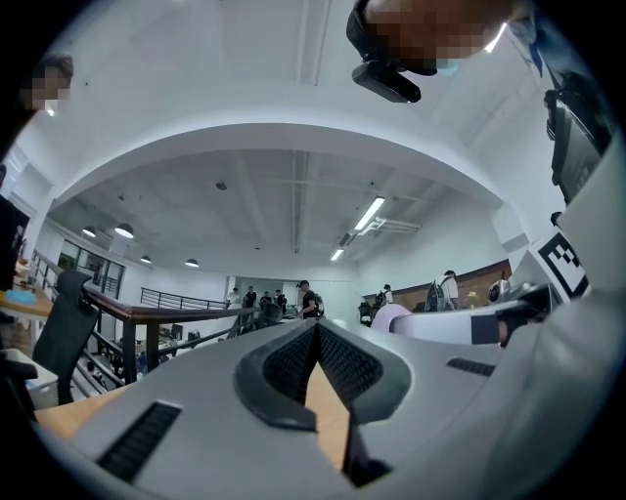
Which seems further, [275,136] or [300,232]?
[300,232]

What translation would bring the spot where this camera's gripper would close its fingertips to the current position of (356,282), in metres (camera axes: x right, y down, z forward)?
(1.846, 1.400, 5.910)

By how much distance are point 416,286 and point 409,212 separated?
6.240ft

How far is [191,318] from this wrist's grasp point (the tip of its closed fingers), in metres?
1.087

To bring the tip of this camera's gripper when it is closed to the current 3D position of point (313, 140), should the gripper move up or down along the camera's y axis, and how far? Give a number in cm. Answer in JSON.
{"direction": "up", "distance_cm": 79.8}

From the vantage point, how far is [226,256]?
5601 millimetres

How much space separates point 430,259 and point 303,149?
347.8 cm

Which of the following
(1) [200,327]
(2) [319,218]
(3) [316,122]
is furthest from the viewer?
(1) [200,327]

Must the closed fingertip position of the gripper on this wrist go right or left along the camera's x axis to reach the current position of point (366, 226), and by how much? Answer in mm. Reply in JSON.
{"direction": "right", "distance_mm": 1241}

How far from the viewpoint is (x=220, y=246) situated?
565.4 cm

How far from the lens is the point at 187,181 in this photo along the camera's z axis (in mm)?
2644

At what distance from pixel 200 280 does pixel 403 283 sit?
742.2cm

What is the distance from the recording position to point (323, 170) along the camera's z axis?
8.399ft

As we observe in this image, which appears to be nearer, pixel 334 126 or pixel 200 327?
pixel 334 126

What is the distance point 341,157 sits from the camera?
2285mm

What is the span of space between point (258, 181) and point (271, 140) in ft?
7.370

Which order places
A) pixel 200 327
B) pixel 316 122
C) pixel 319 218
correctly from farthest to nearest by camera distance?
pixel 200 327 → pixel 319 218 → pixel 316 122

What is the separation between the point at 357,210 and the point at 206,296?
6.413 m

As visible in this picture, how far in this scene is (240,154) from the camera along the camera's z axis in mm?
2292

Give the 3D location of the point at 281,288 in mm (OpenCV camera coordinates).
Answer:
(-1301, 1657, 5888)

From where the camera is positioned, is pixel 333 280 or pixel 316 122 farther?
pixel 333 280

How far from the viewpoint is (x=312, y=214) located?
3.895 m

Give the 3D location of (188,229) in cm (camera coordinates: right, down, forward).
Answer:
(-464.3, -69.6, 452.7)

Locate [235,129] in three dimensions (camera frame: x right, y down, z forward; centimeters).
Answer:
(-51.7, -79.8, 75.6)

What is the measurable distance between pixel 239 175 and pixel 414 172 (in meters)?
3.080

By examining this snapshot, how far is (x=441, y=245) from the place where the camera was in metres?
2.567

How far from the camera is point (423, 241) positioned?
308.5 centimetres
